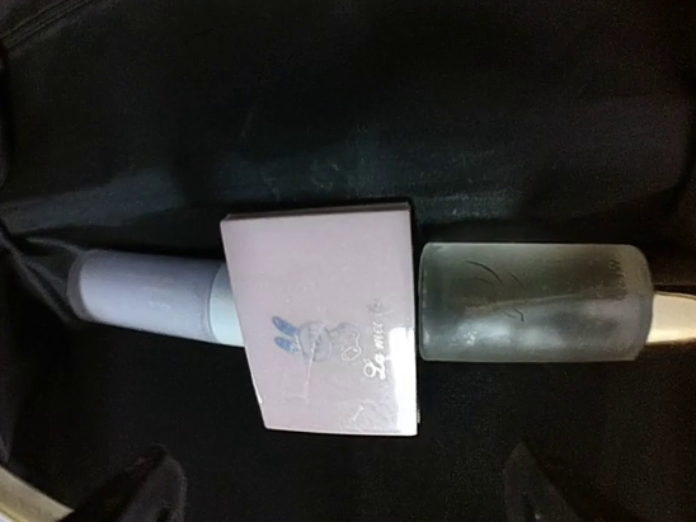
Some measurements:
Estimate the distance from the camera to the grey tube at (150, 297). Use cm. Format: JSON
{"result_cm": 15.2}
Depth-wise, which is further back, the spot at (395, 461) or the pink flat case? Format: JSON
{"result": "spot at (395, 461)"}
Between the spot at (375, 409) and the spot at (592, 492), what's closest to the camera? Format: JSON
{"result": "spot at (592, 492)"}
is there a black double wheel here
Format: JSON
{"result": false}
